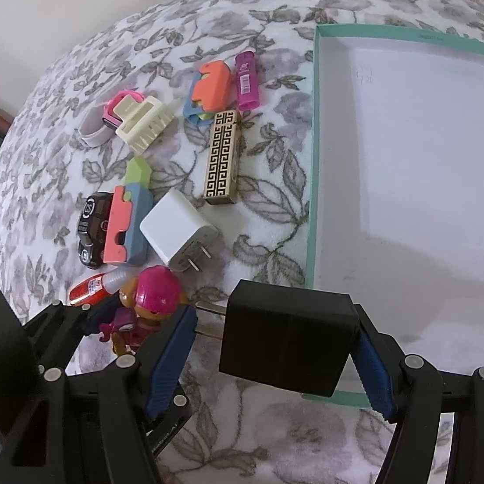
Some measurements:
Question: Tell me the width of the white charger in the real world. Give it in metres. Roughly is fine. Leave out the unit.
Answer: 0.05

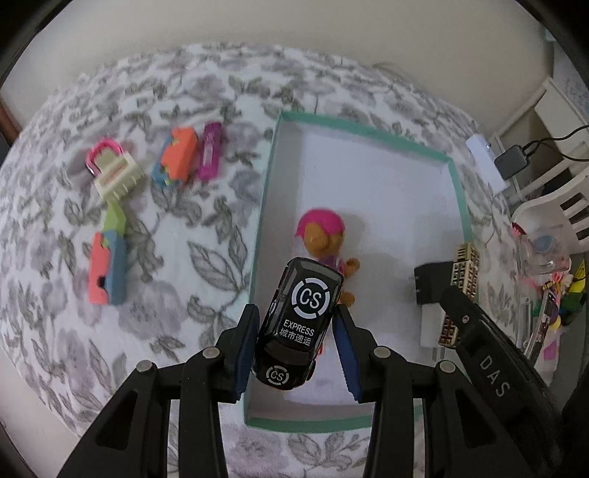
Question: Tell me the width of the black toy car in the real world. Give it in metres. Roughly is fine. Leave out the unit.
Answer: 0.03

